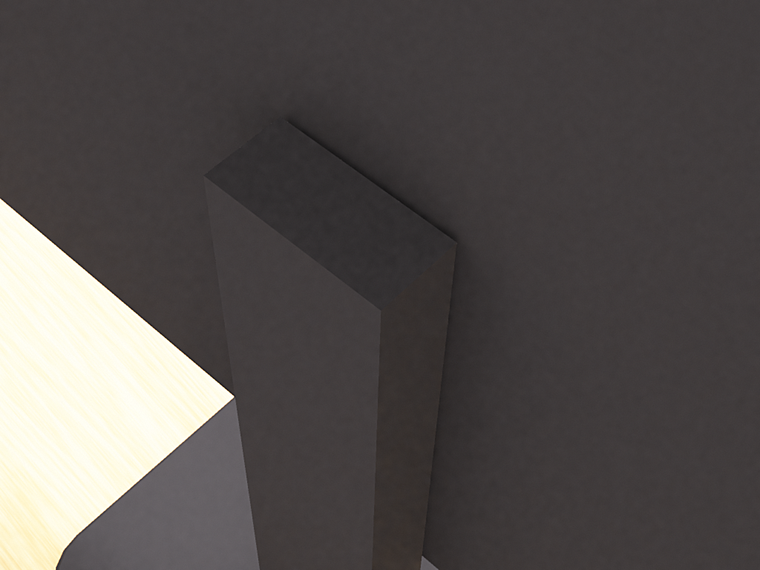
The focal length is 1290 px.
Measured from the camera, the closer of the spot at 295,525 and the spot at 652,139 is the spot at 652,139.
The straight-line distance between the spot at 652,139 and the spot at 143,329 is forty-two centimetres.
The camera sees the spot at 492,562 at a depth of thirty-nine centimetres.
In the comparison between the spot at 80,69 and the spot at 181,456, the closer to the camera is the spot at 80,69.
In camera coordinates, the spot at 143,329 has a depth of sixty centimetres.
